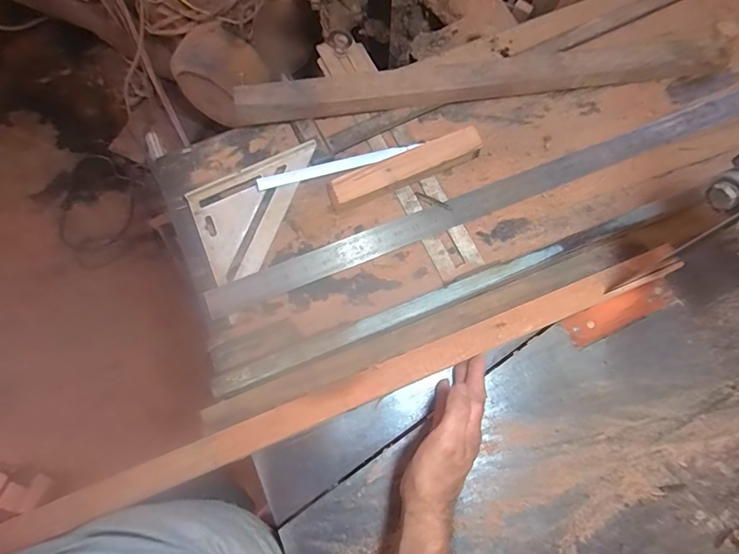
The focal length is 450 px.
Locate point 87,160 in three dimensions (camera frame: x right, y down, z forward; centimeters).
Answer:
(-99.8, -41.2, 157.8)

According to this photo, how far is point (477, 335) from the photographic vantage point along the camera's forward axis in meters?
0.50

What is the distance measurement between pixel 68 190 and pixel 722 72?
5.931ft

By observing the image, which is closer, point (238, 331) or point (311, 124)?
point (238, 331)

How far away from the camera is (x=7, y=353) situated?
4.676 ft

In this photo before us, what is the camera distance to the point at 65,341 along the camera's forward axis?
1.44m

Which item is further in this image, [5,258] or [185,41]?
[5,258]

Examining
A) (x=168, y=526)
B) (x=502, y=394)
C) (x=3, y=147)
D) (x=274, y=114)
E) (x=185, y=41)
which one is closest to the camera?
(x=168, y=526)

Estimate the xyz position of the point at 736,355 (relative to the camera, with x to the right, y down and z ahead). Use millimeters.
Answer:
(435, 93, 527)

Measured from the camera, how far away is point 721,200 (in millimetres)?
341

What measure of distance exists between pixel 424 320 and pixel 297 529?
265 millimetres

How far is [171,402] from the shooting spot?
142.4cm

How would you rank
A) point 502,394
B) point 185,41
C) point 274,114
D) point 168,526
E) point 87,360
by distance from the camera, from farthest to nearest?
point 87,360
point 185,41
point 274,114
point 502,394
point 168,526

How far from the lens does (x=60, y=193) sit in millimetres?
1544

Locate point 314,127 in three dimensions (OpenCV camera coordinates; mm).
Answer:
(-78, -213, 634)

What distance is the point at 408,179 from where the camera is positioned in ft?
1.95

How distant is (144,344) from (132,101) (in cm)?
81.7

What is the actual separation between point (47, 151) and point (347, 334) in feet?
5.50

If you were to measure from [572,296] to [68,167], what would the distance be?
5.742 ft

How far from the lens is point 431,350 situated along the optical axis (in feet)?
1.62

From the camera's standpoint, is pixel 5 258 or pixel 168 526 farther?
pixel 5 258

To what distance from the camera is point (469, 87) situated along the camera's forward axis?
622 millimetres

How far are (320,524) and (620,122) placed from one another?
2.159 feet
